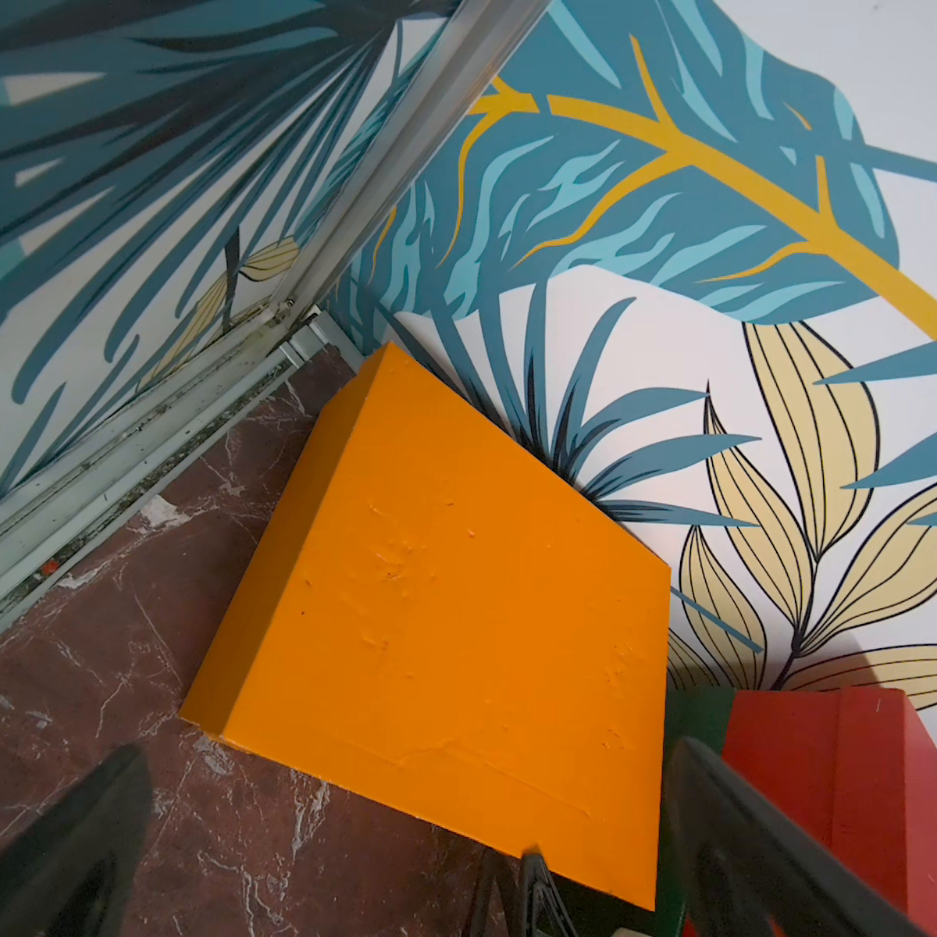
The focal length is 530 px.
How far apart are the fingertips and the orange shoebox seen at x=436, y=658? Reply in plain English.
approx 24 centimetres
